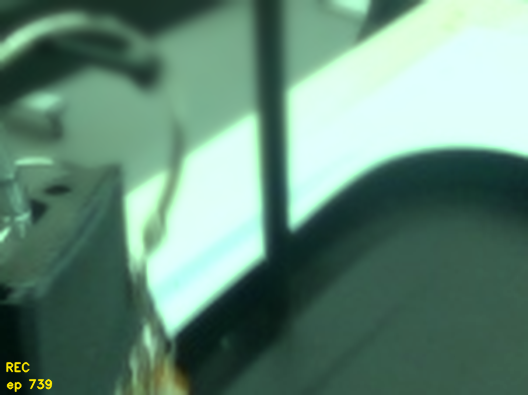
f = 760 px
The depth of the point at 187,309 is 374 mm.
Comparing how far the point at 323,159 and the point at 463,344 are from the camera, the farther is the point at 323,159.
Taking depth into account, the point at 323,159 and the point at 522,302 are 159 mm apart.
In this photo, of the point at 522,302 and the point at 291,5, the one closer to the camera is the point at 522,302.
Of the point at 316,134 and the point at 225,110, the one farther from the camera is the point at 225,110.
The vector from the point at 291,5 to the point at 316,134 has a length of 1785 mm.
